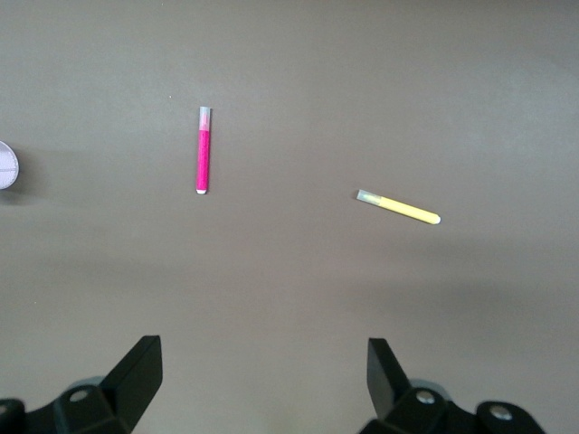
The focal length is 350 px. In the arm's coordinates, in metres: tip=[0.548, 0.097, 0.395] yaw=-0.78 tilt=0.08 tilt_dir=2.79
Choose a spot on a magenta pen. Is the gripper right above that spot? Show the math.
Magenta pen: at (204, 112)
Going straight down, the gripper lands at: (300, 218)
Offset right in the picture ≈ -0.145 m
Offset up in the picture ≈ 0.166 m
Picture right, in the arm's axes = (cos(yaw), sin(yaw)) = (cos(-0.78), sin(-0.78)) = (0.711, -0.703)
Picture up, in the arm's axes = (-sin(yaw), cos(yaw)) = (0.703, 0.711)
Move = offset right · picture right + offset up · picture up = -0.145 · (0.711, -0.703) + 0.166 · (0.703, 0.711) = (0.014, 0.220) m
New position = tip + move = (0.548, 0.097) + (0.014, 0.220) = (0.562, 0.317) m
Distance to move = √(0.014² + 0.220²) = 0.220 m
Lined up (within 0.02 m)? 0.220 ≥ 0.02, so no
